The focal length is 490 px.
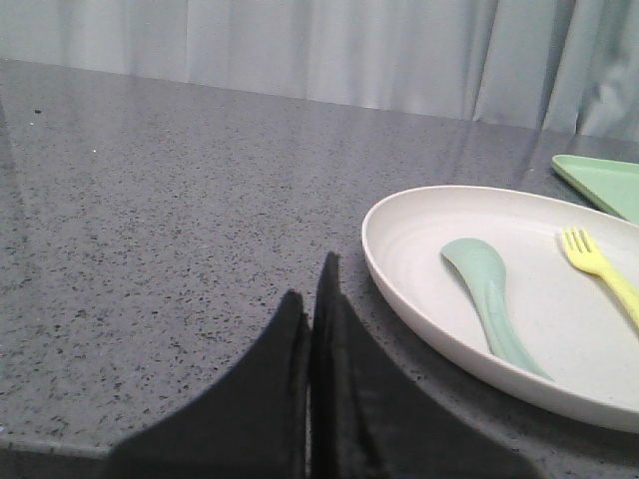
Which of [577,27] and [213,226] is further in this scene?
[577,27]

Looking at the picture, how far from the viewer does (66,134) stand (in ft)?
1.557

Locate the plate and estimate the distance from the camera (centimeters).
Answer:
[399,258], 31.8 centimeters

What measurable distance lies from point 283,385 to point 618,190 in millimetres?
541

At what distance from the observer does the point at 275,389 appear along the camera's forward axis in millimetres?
75

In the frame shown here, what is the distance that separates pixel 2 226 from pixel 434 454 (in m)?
0.325

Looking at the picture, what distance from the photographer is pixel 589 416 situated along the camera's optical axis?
0.200m

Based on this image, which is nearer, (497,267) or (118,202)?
(497,267)

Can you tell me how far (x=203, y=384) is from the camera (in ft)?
0.707

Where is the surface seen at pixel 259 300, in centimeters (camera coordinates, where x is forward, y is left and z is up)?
(26.7, 3.3, -4.6)

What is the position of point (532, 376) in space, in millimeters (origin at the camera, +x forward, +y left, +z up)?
(201, -86, -65)

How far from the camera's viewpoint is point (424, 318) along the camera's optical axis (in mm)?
225

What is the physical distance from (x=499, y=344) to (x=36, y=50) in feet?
2.572

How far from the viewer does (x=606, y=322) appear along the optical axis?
289 mm

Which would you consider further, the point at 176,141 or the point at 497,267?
the point at 176,141

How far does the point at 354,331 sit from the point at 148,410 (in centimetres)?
13.3

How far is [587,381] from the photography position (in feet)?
0.789

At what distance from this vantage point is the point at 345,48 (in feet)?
2.396
